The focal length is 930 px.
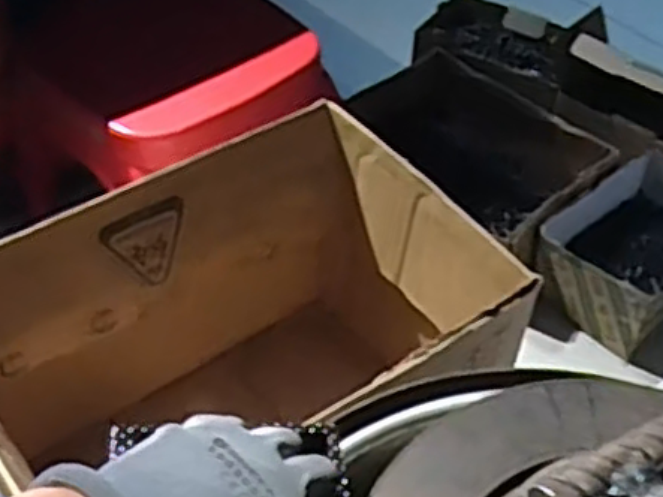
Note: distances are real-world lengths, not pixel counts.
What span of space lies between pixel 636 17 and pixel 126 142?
2.695 feet

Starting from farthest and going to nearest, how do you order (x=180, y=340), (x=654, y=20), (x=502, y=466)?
(x=654, y=20) → (x=180, y=340) → (x=502, y=466)

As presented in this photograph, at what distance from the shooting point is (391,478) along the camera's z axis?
47.8cm

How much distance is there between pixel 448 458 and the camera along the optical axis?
0.482 metres

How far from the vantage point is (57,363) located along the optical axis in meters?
0.757

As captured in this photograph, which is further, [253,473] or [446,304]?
[446,304]

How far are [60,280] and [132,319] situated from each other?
0.080m

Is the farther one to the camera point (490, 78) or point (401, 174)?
point (490, 78)

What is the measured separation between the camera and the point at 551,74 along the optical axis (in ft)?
3.489

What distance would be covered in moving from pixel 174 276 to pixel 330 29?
1.830 feet

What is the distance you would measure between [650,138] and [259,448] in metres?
0.731

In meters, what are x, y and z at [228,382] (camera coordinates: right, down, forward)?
(-0.103, 0.134, 0.927)

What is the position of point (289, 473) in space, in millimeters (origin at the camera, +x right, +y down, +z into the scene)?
(-18, 98, 404)

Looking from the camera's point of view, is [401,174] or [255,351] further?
[255,351]

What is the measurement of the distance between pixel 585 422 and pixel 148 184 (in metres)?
0.378

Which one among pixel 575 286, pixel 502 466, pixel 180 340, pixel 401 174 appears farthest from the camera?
pixel 575 286

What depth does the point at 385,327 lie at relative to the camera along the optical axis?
1008mm

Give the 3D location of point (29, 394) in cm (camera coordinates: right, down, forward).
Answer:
(-24.8, 12.0, 76.0)

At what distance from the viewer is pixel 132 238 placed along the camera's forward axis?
0.727m

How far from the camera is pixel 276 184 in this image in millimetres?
780

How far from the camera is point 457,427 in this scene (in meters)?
0.494

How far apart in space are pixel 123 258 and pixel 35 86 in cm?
27.3

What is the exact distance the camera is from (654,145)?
1.005 metres
